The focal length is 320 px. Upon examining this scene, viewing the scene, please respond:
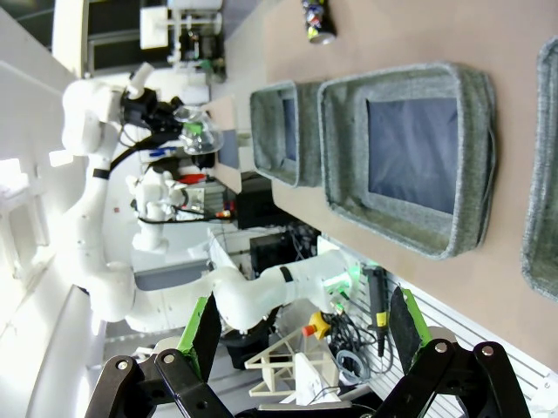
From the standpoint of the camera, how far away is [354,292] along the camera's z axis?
0.892 m

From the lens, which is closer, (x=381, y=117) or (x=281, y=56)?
(x=381, y=117)

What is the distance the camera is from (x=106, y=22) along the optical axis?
474.6cm

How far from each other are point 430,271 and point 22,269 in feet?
9.644

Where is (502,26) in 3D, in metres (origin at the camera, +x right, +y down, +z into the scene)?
(0.254, -0.214, 0.249)

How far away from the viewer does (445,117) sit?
0.365 meters

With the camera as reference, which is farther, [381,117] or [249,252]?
[249,252]

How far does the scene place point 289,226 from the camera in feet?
9.678

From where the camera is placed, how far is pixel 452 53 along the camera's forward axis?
0.331 meters

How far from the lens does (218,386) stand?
11.347 feet

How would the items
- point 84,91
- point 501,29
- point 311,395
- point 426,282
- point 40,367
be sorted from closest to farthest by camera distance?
1. point 501,29
2. point 426,282
3. point 84,91
4. point 311,395
5. point 40,367

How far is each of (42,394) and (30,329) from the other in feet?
1.851

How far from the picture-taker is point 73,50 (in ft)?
14.286

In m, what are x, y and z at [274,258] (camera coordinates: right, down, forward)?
(-0.038, 0.417, 3.113)

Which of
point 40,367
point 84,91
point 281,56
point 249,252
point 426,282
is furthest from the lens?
point 249,252

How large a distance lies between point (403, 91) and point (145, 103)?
1.601 ft

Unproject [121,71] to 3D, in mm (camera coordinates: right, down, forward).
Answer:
(-3004, -2764, 5212)

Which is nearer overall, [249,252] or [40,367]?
[40,367]

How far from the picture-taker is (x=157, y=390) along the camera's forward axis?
94mm

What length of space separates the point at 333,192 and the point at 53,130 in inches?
172.37

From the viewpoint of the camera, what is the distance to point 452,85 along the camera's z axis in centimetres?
33.5

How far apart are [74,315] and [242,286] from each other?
11.501 feet

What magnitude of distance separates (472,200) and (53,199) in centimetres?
417.5
